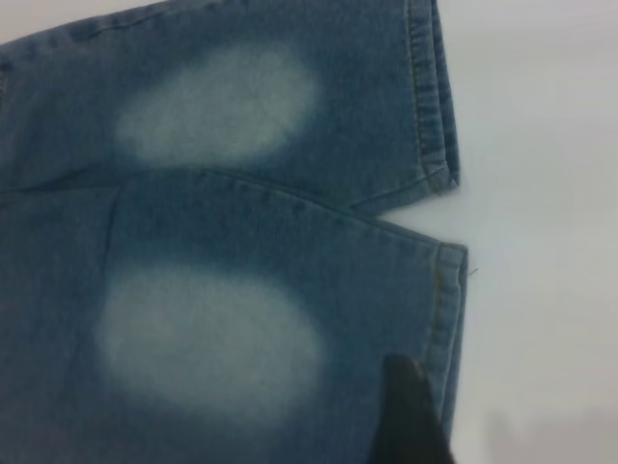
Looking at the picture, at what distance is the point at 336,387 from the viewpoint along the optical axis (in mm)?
365

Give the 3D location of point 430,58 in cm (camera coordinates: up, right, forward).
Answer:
(12.9, 9.1, 42.7)

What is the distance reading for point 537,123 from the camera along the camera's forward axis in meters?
0.394

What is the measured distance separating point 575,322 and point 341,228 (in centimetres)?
15.3

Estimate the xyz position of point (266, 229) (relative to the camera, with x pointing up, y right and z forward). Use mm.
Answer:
(5, -25, 403)

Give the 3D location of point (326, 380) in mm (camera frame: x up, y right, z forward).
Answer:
(-90, 14, 368)

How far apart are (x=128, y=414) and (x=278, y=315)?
119mm

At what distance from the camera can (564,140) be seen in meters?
0.386

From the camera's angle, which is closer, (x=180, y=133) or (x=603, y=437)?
(x=603, y=437)

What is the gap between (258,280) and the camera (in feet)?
1.298

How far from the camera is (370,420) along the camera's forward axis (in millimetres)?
355

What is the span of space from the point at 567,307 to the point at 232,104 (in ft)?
0.900

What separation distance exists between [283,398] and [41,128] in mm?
304

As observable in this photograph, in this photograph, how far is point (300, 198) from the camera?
1.325 ft

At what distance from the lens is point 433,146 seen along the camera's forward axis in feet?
1.316

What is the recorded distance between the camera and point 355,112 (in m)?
0.424

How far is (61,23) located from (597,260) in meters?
0.479

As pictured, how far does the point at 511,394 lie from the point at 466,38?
0.819 ft

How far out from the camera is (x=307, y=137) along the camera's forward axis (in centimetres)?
42.6
